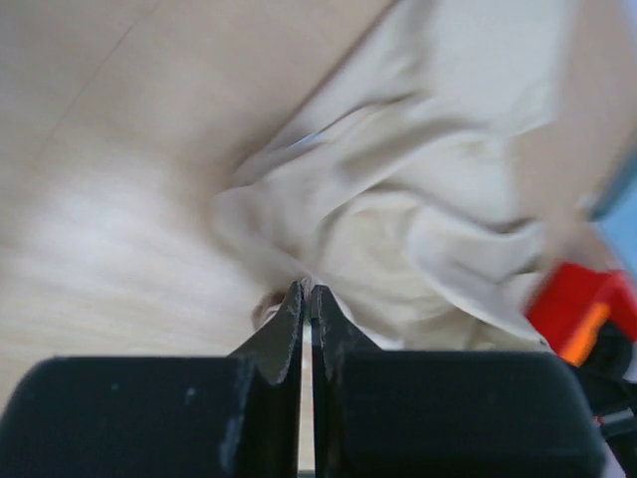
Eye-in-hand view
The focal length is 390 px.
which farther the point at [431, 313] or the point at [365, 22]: The point at [431, 313]
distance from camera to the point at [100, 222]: 27 centimeters
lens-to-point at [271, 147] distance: 31 centimeters
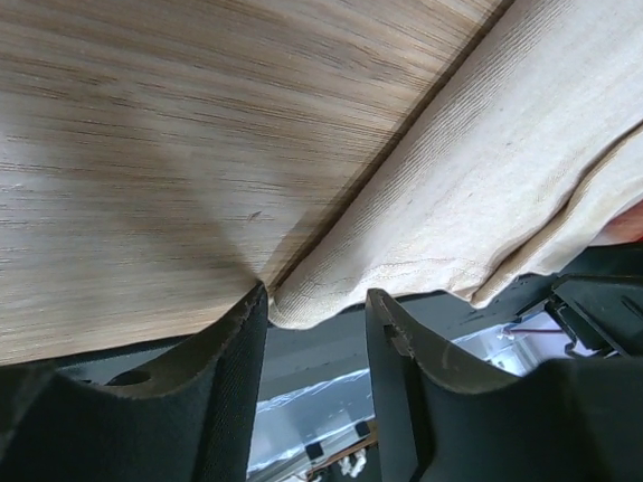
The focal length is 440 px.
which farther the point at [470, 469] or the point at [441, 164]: The point at [441, 164]
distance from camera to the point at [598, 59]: 11 centimeters
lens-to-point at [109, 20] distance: 6 centimeters
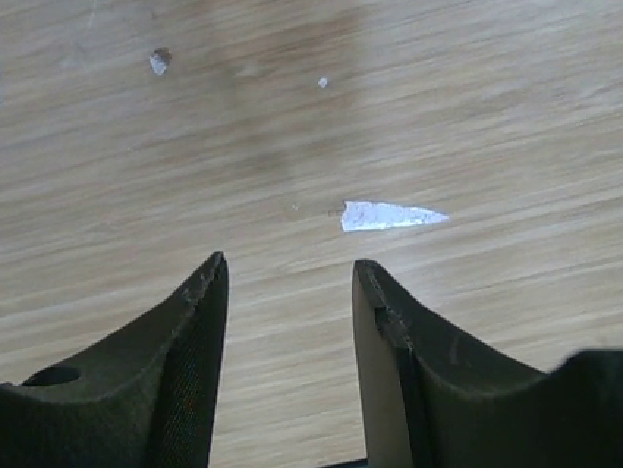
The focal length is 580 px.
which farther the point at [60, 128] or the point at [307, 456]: The point at [307, 456]
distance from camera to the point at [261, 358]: 23 centimeters
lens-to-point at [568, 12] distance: 15 centimeters
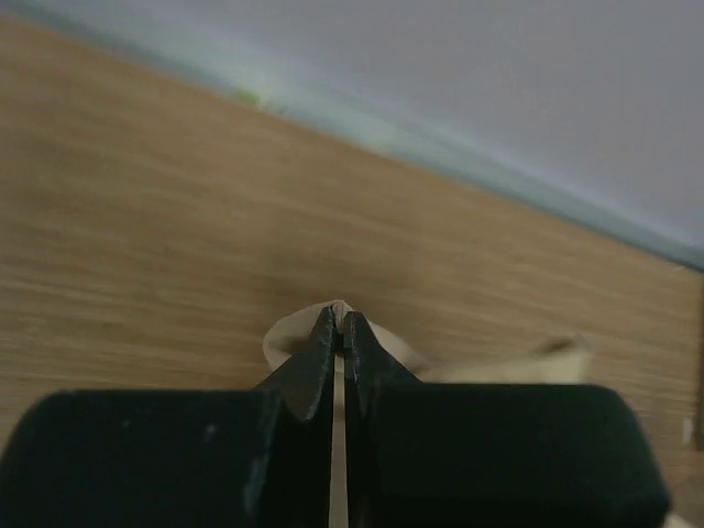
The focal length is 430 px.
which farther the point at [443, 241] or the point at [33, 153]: The point at [443, 241]
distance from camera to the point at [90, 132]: 26 centimeters
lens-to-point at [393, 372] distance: 9 centimeters
